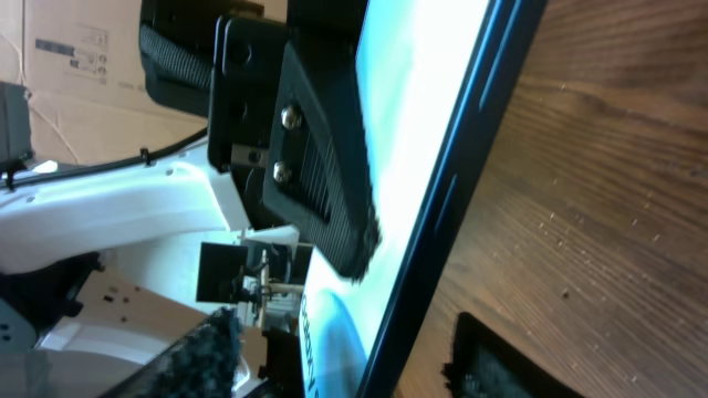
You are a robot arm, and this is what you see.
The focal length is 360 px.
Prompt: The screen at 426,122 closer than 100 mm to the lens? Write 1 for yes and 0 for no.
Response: 1

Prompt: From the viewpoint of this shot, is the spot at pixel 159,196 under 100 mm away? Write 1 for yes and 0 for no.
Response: 0

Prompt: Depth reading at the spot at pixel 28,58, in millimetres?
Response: 715

